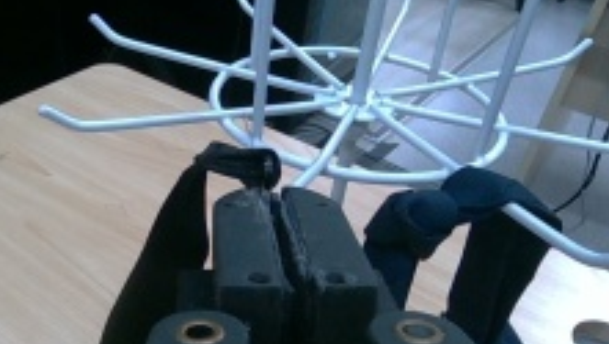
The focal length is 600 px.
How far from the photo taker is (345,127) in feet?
0.634

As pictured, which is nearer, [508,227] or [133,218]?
[508,227]

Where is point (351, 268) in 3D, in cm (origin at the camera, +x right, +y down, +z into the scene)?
(0.6, 1.3, 8.4)

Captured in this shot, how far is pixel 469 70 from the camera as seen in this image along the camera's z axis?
2.485 meters

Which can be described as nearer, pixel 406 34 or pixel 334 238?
pixel 334 238

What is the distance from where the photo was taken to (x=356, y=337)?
0.263ft

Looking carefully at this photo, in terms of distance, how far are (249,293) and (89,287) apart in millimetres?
343

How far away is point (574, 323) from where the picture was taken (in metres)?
0.434

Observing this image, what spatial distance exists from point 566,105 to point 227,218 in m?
1.549

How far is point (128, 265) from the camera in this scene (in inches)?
16.07

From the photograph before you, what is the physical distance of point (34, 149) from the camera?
0.506 m

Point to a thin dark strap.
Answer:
(241,163)

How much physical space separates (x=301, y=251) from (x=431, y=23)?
2924mm

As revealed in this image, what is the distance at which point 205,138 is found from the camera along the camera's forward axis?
56.3 centimetres

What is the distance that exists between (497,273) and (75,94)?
1.708 ft

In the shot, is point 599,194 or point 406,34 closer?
point 599,194

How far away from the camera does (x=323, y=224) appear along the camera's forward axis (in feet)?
0.318

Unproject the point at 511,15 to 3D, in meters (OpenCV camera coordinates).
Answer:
(0.982, -0.754, 3.098)
